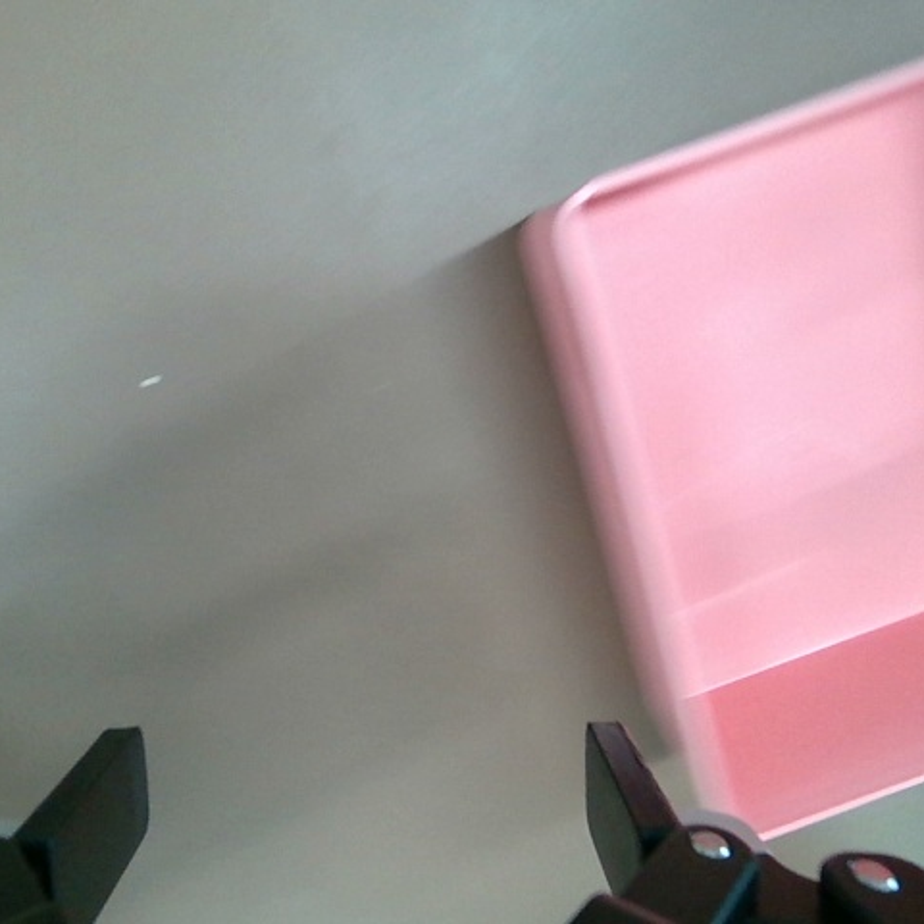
wrist camera vertical offset from the tool axis to the pink bin at (x=797, y=480) Just 0.8 inches up.
Based on this wrist cam shot, is the pink bin at (x=797, y=480) left of where the TCP is now? no
5 inches forward along the gripper axis — would that still leave it short of the pink bin at (x=797, y=480)? yes
